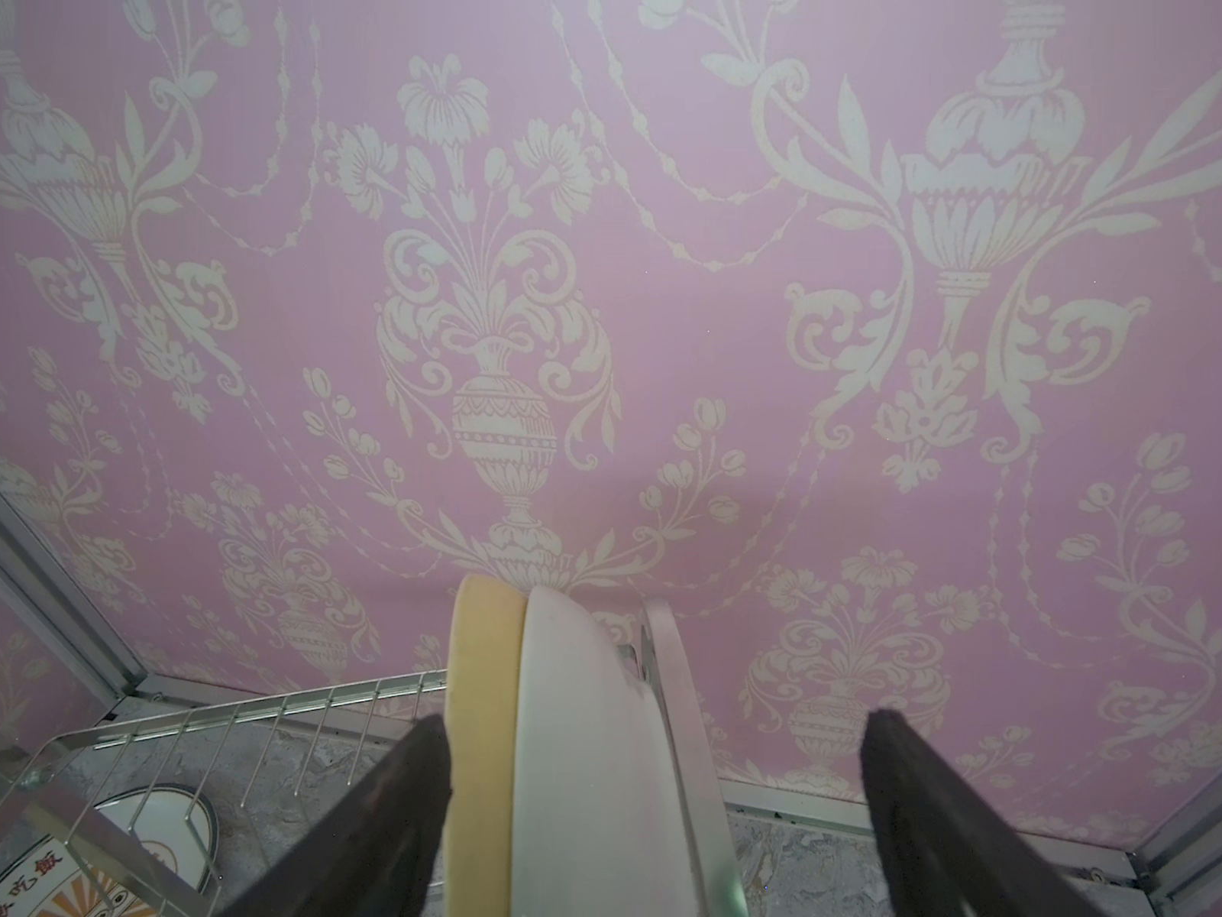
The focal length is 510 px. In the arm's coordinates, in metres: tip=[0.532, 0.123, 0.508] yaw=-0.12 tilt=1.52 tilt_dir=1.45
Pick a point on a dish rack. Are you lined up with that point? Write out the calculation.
Dish rack: at (117, 743)
Spot straight below the gripper: (657, 892)
Offset right in the picture ~ -0.280 m
Offset up in the picture ~ 0.102 m
Picture right, in the arm's axes = (cos(yaw), sin(yaw)) = (cos(-0.12), sin(-0.12)) = (0.993, -0.120)
Picture up, in the arm's axes = (-sin(yaw), cos(yaw)) = (0.120, 0.993)
Move = offset right * picture right + offset up * picture up = -0.280 * (0.993, -0.120) + 0.102 * (0.120, 0.993) = (-0.266, 0.135) m
Target = tip + move = (0.532, 0.123) + (-0.266, 0.135) = (0.266, 0.258) m
Length of the move = sqrt((-0.266)**2 + 0.135**2) = 0.298 m
Lined up (within 0.02 m)? 0.298 >= 0.02, so no
